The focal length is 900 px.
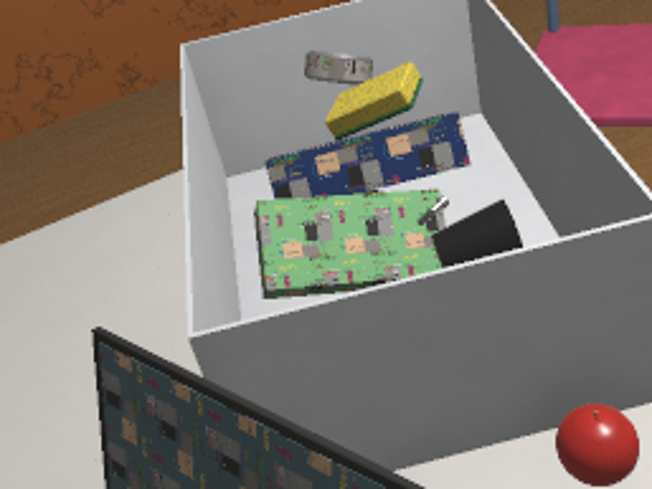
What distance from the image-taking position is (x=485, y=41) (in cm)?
117.5

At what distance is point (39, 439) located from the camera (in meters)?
0.982

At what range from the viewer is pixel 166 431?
742 millimetres

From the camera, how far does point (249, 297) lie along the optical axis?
1094mm

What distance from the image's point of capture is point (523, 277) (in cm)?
73.5

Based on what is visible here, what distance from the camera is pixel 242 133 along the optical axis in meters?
1.289

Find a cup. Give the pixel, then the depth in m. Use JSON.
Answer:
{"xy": [478, 236], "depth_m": 0.864}

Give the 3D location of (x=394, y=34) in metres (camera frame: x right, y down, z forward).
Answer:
(0.095, -0.294, 1.233)

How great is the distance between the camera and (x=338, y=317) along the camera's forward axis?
0.731 meters

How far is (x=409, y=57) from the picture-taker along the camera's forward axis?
1257mm

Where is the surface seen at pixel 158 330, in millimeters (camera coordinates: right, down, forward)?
(-201, 102, 1086)

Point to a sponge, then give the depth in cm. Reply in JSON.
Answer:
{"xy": [374, 100], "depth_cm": 103.3}

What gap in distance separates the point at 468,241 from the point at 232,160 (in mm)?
538

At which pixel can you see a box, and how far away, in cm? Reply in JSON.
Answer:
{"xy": [343, 241], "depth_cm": 91.0}
